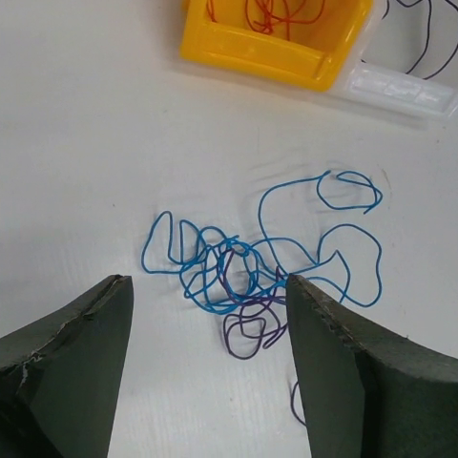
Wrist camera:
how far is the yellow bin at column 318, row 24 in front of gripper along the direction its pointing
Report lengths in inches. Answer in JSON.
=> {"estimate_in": 10.5}
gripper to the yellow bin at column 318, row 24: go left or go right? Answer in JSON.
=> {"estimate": "right"}
